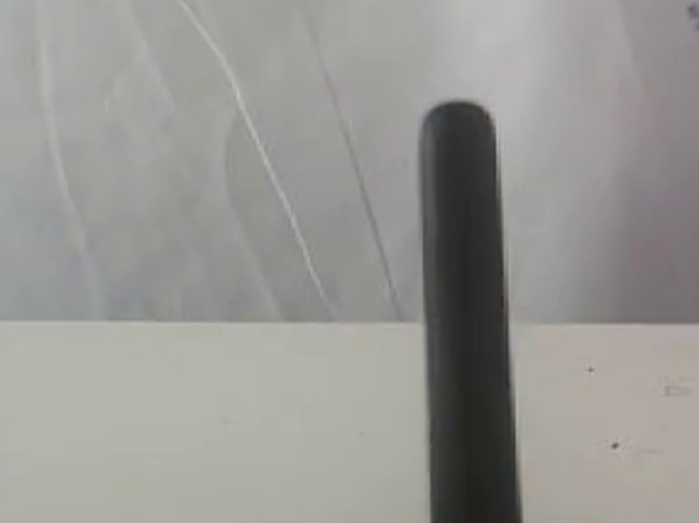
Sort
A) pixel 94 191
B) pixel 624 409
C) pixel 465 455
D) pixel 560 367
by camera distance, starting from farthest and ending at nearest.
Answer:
pixel 94 191 > pixel 560 367 > pixel 624 409 > pixel 465 455

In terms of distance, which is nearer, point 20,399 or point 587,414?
point 587,414

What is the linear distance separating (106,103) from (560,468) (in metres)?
0.37

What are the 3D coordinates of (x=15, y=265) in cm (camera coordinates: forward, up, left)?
(79.9, -0.3, 21.3)

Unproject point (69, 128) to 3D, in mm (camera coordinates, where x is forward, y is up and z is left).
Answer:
(704, 75, 157)

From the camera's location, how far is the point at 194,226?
705mm

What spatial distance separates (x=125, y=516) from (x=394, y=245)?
0.23m

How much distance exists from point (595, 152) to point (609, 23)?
2.45 inches

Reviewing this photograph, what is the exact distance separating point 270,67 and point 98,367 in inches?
6.72

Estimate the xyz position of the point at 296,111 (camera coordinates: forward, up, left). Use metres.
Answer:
(0.622, 0.077, 0.026)

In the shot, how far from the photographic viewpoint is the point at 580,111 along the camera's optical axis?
20.80 inches

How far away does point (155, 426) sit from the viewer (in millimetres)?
522

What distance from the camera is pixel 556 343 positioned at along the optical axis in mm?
480

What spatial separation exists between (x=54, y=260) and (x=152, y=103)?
16.3 centimetres

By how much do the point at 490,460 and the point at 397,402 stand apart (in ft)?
1.22

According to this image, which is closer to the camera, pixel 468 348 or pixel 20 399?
pixel 468 348

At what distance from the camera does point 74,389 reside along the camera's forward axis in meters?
0.57

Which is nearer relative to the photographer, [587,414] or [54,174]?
[587,414]

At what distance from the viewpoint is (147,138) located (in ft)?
2.24

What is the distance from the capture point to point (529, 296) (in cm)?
60.1

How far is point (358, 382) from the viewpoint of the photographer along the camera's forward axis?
0.50 meters

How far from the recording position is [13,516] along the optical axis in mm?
497

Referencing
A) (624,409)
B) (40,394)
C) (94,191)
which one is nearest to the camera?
(624,409)
